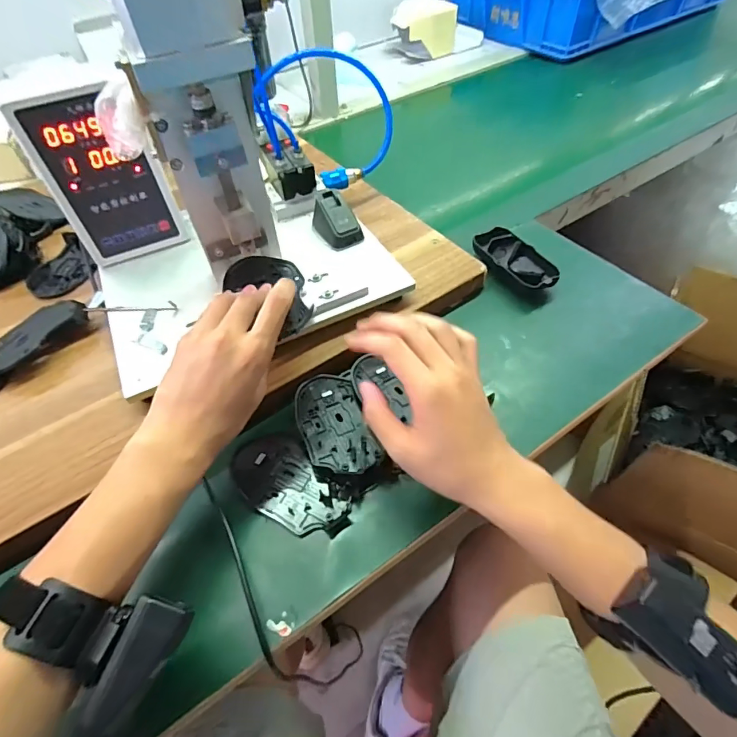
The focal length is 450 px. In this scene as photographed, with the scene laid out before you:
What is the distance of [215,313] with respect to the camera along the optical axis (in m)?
0.35

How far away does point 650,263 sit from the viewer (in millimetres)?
1068

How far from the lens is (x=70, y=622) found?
0.821ft

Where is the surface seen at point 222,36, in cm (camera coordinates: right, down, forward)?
(-9.1, -20.5, 27.6)

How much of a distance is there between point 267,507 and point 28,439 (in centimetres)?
23.3

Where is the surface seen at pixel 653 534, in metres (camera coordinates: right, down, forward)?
(0.463, 0.270, 0.740)

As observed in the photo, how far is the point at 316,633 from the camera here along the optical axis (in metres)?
0.88

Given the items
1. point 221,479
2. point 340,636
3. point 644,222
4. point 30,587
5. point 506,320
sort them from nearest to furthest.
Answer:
point 30,587
point 221,479
point 506,320
point 340,636
point 644,222

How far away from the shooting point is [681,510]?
687 mm

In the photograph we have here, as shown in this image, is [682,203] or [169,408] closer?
[169,408]

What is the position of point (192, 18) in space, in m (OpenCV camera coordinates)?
(-0.103, -0.205, 0.261)

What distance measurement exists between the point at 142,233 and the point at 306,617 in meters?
0.43

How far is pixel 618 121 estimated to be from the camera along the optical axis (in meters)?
0.97

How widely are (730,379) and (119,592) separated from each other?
103.8 centimetres

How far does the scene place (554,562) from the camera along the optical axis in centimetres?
30.3

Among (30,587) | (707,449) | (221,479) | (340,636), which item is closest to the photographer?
(30,587)

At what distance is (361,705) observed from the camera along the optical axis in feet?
3.00

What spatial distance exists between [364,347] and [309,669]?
823 mm

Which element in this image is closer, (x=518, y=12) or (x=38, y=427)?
(x=38, y=427)

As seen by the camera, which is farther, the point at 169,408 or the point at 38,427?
the point at 38,427

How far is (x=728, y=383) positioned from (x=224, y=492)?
3.074ft

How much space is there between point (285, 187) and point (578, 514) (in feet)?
1.50

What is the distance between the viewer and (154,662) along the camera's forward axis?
0.869ft
